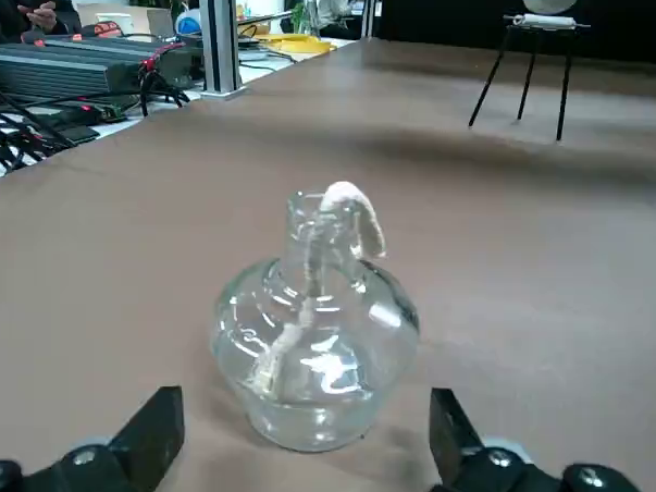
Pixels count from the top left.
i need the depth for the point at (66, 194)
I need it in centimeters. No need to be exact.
34 centimeters
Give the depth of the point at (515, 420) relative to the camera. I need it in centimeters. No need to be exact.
17 centimeters
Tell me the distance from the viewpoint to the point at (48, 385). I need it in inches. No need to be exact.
7 inches
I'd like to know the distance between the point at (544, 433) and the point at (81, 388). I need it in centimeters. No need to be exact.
20 centimeters
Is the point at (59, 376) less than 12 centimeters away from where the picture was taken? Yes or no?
no
